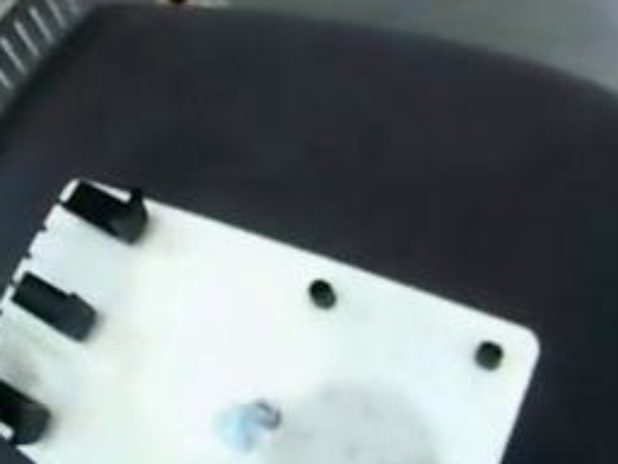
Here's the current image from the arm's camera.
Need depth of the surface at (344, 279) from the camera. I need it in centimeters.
The depth is 23.9 cm.
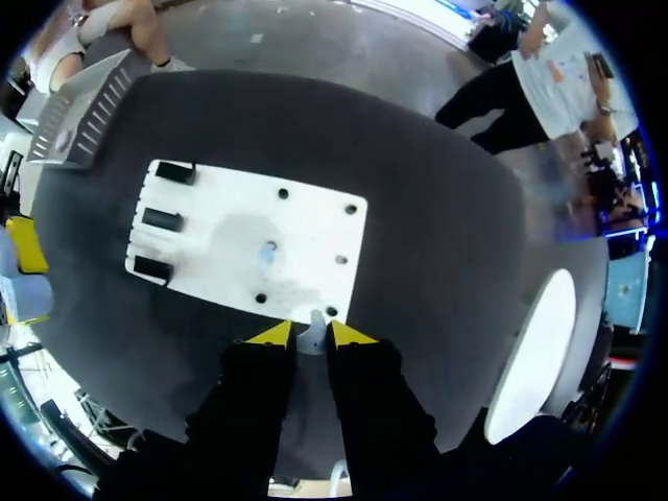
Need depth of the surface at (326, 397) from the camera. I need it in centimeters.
The depth is 23.8 cm.
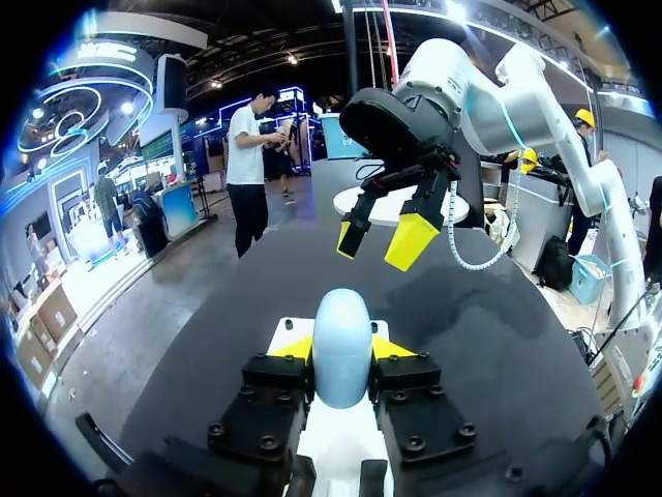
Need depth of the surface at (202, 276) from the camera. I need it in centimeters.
The depth is 174.8 cm.
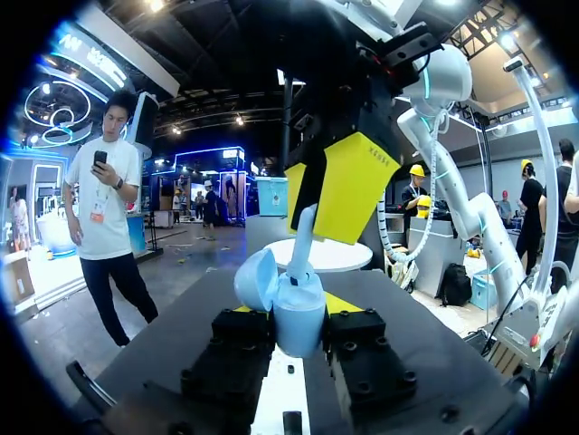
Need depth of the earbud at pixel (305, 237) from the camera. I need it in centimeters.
The depth is 7.7 cm.
